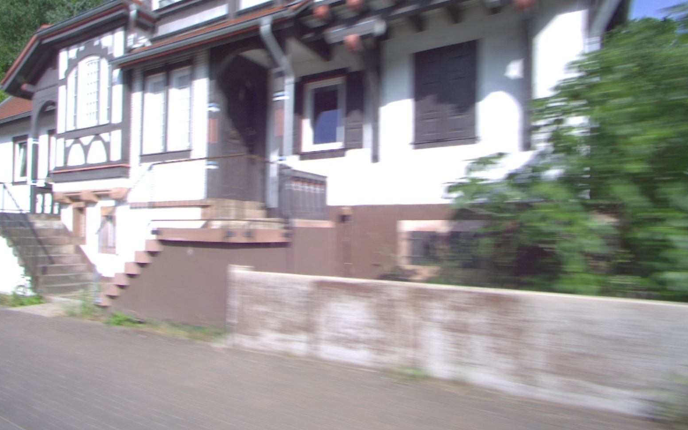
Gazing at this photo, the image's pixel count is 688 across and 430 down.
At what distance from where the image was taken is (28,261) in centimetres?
823

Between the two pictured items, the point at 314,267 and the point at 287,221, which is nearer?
the point at 287,221

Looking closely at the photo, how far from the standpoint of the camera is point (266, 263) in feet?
20.0

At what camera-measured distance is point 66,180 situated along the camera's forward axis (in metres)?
9.08

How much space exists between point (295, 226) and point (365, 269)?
1.51 m

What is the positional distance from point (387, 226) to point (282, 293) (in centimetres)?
317

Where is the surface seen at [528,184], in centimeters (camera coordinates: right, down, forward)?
(232, -37, 559)

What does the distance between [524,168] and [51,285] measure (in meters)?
8.39

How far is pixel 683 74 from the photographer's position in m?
3.44

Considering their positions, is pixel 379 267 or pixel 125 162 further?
pixel 125 162

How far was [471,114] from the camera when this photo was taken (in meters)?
6.84

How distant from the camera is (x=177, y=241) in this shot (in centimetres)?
620

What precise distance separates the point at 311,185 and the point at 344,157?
0.80 metres

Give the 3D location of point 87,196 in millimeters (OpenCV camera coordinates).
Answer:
(-5334, -369, 8770)

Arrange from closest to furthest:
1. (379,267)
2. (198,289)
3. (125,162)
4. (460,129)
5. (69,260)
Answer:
(198,289), (460,129), (379,267), (125,162), (69,260)

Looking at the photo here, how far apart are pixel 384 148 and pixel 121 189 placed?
201 inches

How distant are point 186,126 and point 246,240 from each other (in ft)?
10.6

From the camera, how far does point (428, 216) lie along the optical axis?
23.1ft

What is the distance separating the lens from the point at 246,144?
8.31m

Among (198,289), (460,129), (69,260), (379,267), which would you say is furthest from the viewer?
(69,260)

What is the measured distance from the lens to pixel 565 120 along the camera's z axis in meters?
5.11

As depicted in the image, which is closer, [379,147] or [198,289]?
[198,289]

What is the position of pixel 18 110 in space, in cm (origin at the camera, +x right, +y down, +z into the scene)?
(-1075, -332, 1383)
